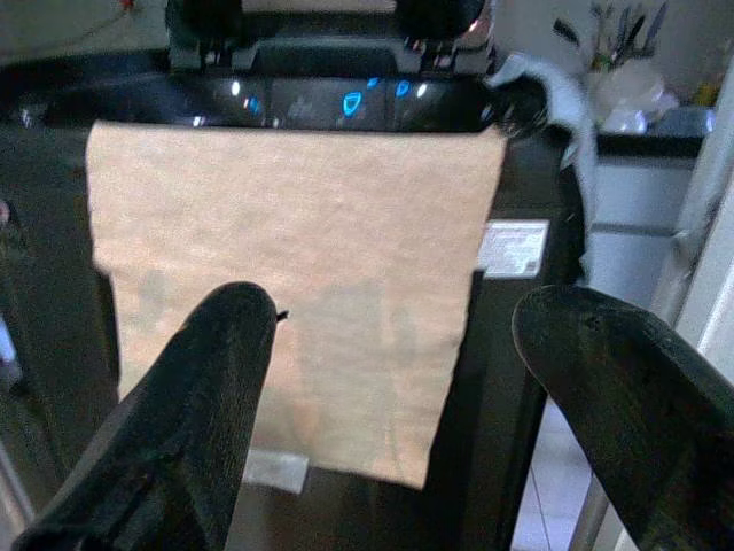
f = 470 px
Any idea how far pixel (470, 462) is from the grey-white cloth at (551, 93)?
They're about 31.6 cm apart.

Work out how far the grey-white cloth at (551, 93) is from the camera's viewpoint.
31.6 cm from the camera.

Estimate the real-world distance between pixel (429, 44) and pixel (172, 206).
I get 43.0 cm.

